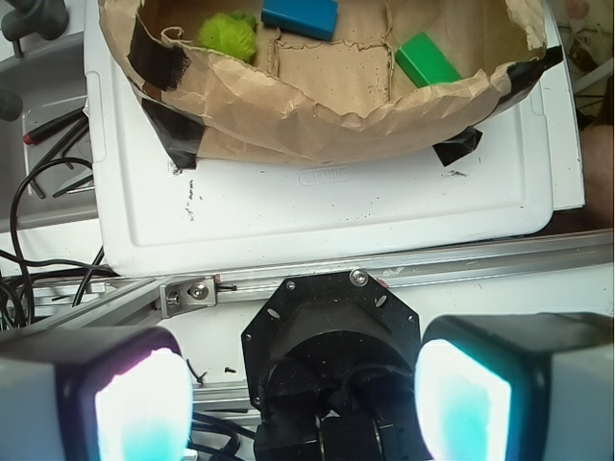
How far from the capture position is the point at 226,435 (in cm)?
28.2

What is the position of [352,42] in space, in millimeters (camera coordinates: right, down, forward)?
(53, -170, 272)

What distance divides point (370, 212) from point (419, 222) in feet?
0.15

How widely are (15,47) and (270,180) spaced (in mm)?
311

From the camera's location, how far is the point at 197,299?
28.5 cm

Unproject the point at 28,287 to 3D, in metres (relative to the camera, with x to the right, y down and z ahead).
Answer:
(-0.253, 0.050, 0.285)

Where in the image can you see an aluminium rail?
(404, 274)

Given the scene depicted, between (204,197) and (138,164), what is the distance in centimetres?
7.1

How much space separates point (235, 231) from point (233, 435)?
0.19 meters

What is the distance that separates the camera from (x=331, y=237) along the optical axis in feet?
0.96

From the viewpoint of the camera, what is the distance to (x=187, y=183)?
0.29m

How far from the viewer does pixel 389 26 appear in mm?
265

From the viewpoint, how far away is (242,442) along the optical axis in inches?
11.15

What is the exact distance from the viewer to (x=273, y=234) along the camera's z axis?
0.29 m

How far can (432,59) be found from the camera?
0.26 m
